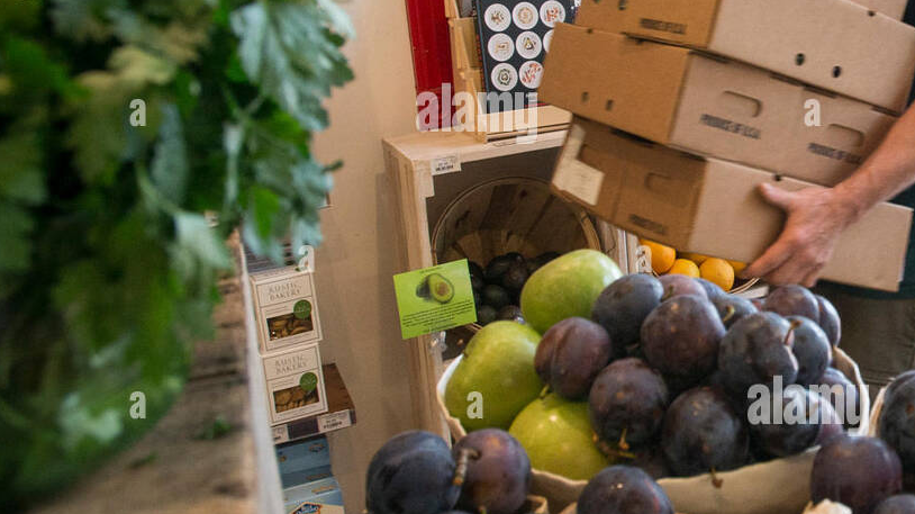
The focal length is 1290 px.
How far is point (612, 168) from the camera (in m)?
1.736
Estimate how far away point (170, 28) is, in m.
0.753
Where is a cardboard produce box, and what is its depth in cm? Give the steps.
Pixel: (710, 205)
Edge pixels: (558, 161), (900, 258)
Size in the image = √((900 - 558)² + (258 - 161)²) = 355 px
True size ≈ 46.4 cm
Distance = focal length × true size / size in the image = 1290 × 46.4 / 355 = 168.6 cm
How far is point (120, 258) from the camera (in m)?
0.747
